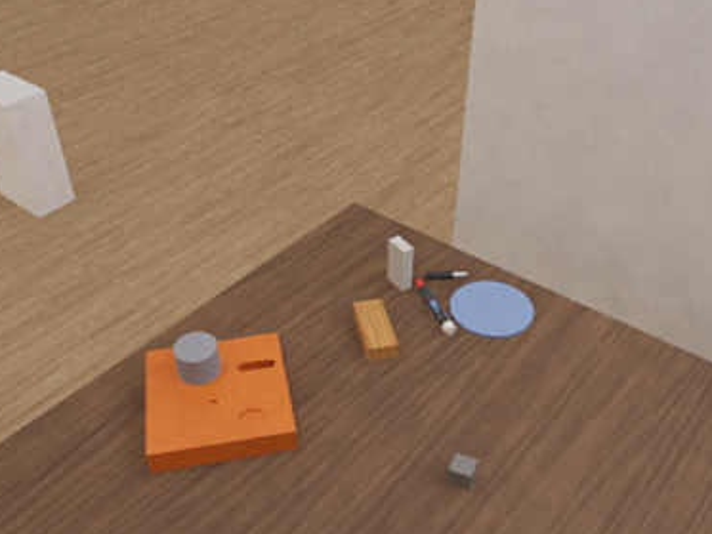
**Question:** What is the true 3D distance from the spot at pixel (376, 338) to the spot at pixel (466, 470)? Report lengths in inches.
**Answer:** 7.7 inches

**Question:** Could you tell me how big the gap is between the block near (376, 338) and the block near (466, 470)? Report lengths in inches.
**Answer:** 6.2 inches

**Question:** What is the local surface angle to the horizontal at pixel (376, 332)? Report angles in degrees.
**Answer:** 1°

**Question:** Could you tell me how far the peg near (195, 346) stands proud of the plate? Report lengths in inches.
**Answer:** 1.3 inches

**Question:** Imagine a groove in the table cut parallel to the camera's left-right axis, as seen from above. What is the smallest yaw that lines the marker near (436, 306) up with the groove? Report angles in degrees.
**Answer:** 71°

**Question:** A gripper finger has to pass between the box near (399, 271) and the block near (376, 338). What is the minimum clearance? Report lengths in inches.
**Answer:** 1.8 inches

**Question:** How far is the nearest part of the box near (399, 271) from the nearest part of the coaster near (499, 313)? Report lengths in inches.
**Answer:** 2.1 inches

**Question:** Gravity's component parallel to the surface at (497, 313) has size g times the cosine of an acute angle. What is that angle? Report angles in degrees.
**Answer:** 90°

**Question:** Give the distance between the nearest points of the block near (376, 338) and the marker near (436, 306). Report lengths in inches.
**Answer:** 2.1 inches

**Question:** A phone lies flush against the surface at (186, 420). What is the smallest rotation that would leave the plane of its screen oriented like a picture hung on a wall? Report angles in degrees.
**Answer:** 90°

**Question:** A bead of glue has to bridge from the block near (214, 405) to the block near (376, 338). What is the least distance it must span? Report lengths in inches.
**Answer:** 3.8 inches

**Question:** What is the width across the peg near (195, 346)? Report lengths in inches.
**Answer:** 1.8 inches

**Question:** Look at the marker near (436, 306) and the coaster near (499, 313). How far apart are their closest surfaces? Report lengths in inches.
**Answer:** 0.4 inches

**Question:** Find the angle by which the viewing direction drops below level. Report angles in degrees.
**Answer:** 38°

